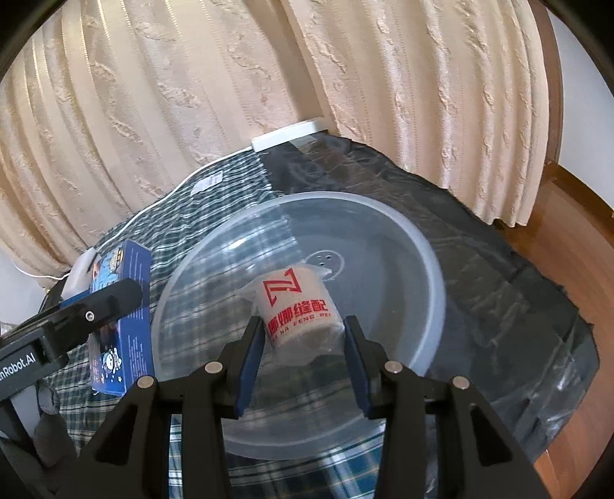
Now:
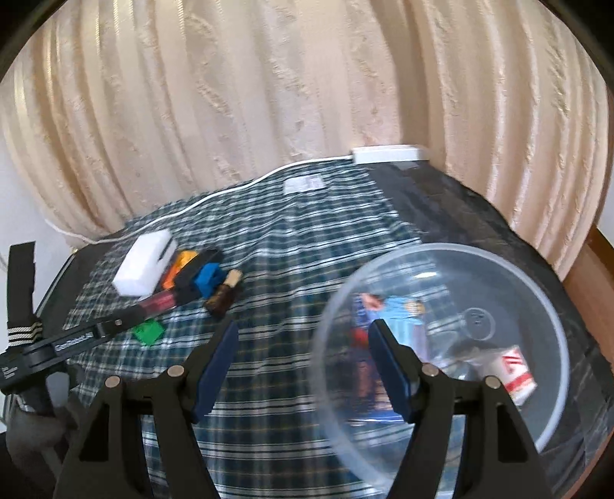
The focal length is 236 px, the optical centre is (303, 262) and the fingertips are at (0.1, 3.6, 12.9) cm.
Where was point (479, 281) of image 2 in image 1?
[330, 223]
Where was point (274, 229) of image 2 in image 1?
[173, 227]
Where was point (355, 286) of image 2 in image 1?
[207, 256]
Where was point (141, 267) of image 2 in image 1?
[74, 280]
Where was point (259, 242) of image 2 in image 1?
[160, 241]
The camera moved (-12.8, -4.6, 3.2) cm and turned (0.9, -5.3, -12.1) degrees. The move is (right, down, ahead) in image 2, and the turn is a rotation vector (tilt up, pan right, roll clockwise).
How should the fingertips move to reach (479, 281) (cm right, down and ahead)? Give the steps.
Same point in image 1: (330, 223)
Lens distortion: too large to triangulate
Depth by eye ~ 19.3 cm
Right of the camera ~ 18.2 cm
Down from the camera ~ 2.0 cm
From the fingertips = (right, down, depth) - fingertips = (18.2, 2.0, 19.3) - (0.1, 3.6, 12.9) = (18.1, -1.6, 6.4) cm
Between the fingers? no
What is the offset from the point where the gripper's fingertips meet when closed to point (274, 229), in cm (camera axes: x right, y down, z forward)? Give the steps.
Same point in image 1: (173, 227)
Lens distortion: too large to triangulate
Depth by eye ~ 33.5 cm
Right of the camera ~ -4.0 cm
Down from the camera ~ -4.8 cm
From the fingertips = (right, down, depth) - fingertips = (-4.0, -4.8, 33.5) - (0.1, 3.6, 12.9) = (-4.1, -8.4, 20.6) cm
Between the fingers? no
